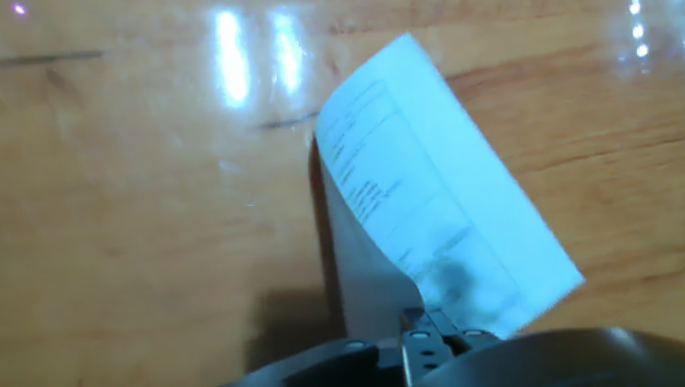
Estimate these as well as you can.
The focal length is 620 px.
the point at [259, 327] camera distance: 0.420 m
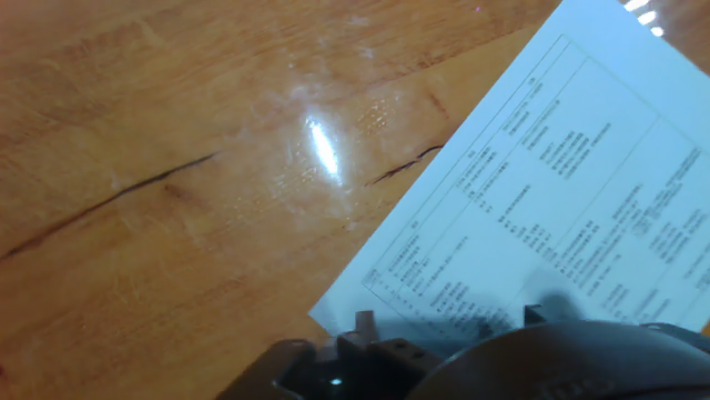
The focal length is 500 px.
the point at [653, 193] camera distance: 0.339 m
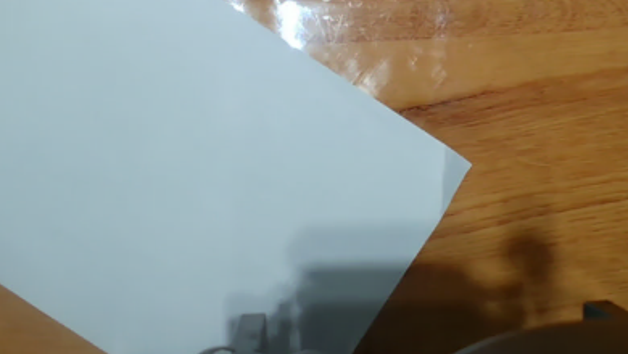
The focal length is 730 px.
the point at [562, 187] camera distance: 0.432 m
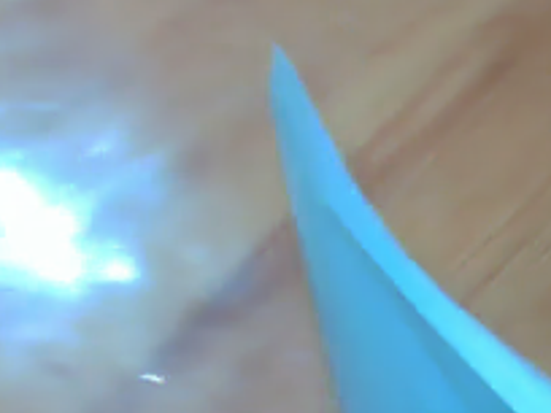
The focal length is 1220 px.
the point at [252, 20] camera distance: 0.503 m
